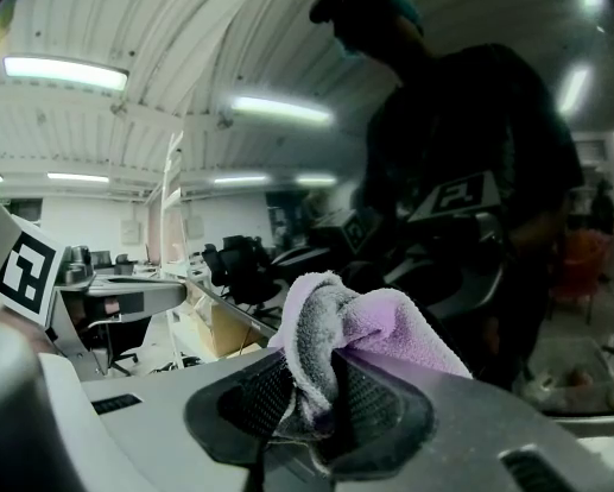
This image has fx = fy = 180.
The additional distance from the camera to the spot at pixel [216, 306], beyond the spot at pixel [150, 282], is 58.5 centimetres.
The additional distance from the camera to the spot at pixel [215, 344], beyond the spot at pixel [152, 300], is 58.1 centimetres.
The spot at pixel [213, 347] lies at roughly 74.8 centimetres from the camera.
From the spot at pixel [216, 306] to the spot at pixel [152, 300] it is 68.4 centimetres.
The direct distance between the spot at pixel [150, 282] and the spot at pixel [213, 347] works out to 79.1 centimetres.
